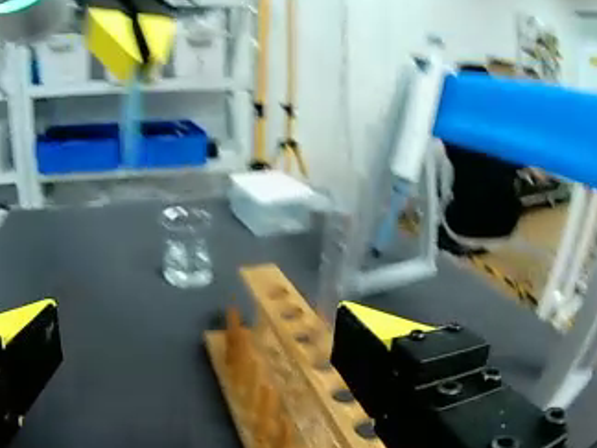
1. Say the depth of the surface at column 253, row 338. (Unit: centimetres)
36.4 centimetres
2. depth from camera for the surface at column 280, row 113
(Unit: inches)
97.6 inches
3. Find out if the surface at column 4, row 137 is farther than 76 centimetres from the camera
yes
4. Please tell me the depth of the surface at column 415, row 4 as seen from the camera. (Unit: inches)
107.6 inches
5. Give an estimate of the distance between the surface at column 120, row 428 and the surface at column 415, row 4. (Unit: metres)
3.328 metres
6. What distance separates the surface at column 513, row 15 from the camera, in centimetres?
332.4 centimetres
